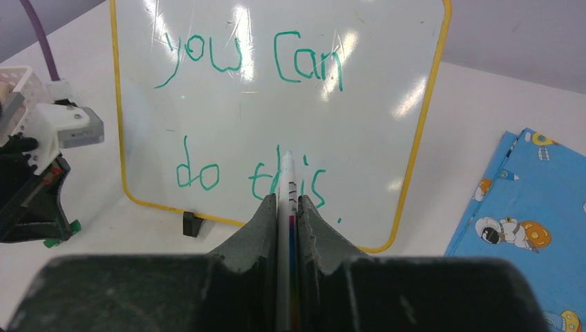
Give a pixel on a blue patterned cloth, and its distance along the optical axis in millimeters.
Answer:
(531, 207), 394 millimeters

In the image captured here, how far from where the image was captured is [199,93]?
0.332m

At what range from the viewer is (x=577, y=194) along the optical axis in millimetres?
403

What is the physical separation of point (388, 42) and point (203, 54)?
0.189 meters

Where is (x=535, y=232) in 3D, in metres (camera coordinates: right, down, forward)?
(0.309, 0.082, 0.375)

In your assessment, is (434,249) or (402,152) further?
(434,249)

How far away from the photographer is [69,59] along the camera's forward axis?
2.063 feet

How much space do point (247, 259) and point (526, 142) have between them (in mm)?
536

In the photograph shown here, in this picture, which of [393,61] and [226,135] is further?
[226,135]

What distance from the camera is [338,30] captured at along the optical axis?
28.6cm

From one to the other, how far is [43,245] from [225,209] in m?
0.250

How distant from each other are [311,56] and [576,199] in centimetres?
40.9

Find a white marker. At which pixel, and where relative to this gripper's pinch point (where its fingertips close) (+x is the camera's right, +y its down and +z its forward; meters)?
(286, 173), offset (-0.001, -0.013, 0.021)

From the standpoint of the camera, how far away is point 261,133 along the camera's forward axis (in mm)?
331

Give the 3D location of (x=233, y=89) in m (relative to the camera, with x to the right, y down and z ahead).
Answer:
(-0.063, -0.084, 0.323)

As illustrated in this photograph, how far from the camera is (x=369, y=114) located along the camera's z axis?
0.994 ft

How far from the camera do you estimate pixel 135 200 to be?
39.1cm

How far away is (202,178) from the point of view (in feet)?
1.189

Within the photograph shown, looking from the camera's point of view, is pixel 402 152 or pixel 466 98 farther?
pixel 466 98
